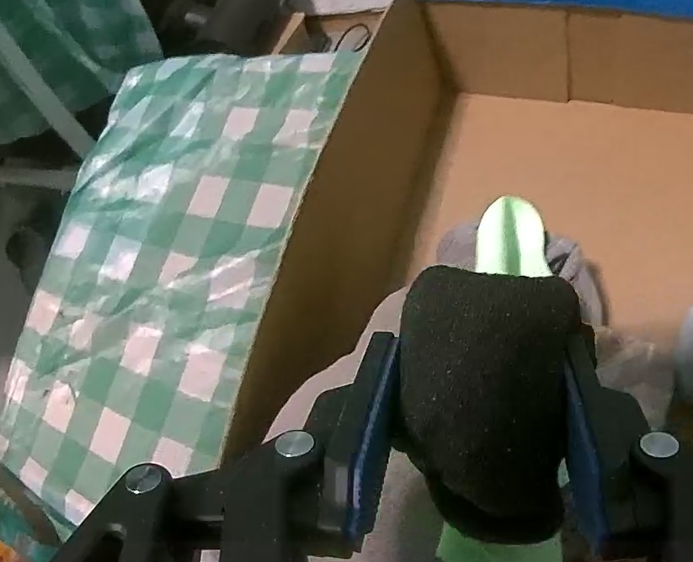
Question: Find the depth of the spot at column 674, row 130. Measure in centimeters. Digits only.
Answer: 27.9

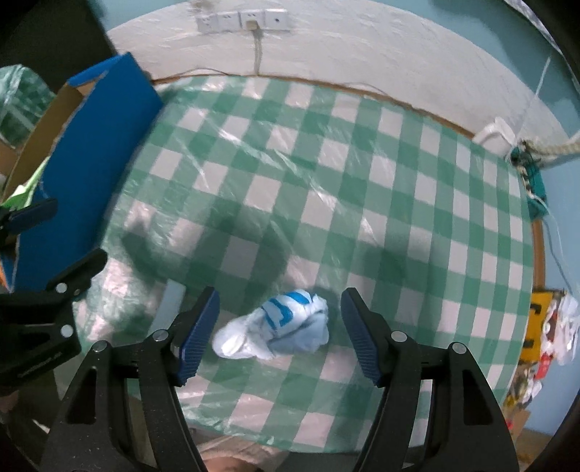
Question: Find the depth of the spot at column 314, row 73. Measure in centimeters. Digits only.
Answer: 66.5

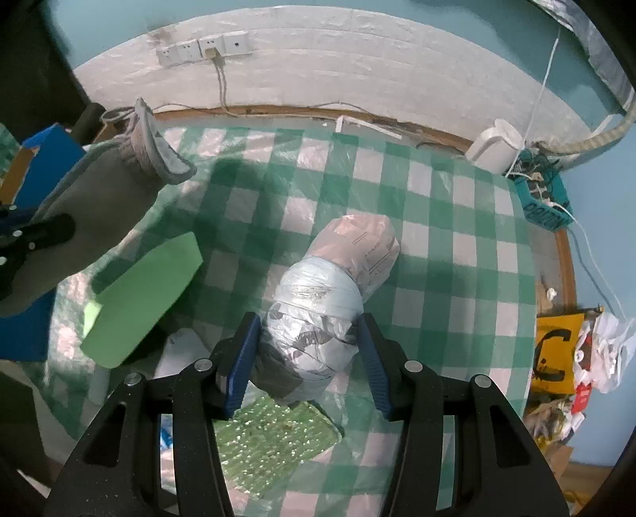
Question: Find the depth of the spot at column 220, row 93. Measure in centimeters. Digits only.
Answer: 68.2

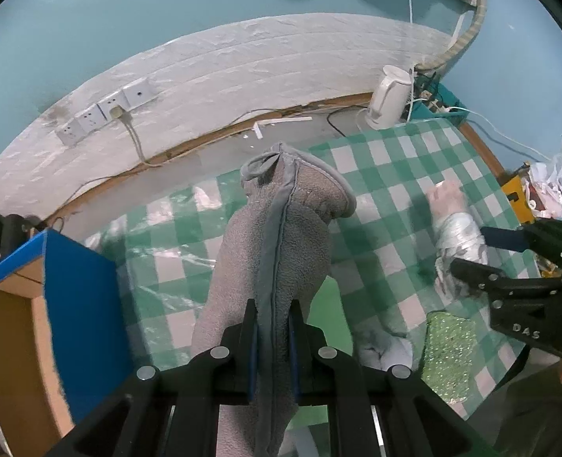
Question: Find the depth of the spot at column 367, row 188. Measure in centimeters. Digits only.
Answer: 29.2

